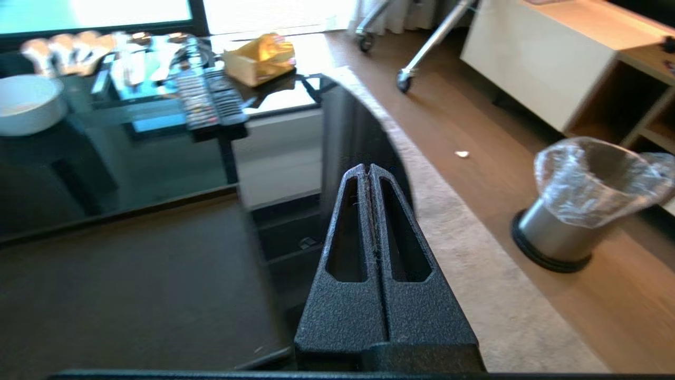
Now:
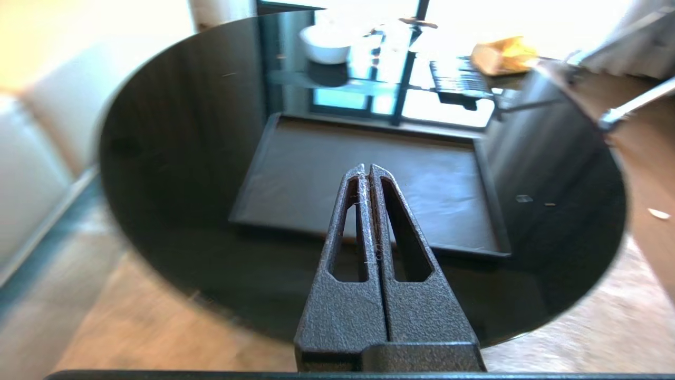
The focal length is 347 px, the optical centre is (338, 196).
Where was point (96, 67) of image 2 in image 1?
hidden
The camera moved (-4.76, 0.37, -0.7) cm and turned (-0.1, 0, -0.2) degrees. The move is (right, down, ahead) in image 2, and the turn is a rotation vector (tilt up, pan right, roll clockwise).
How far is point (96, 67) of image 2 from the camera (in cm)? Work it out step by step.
In image 1: hidden, so can't triangulate
Estimated depth ≈ 85.8 cm
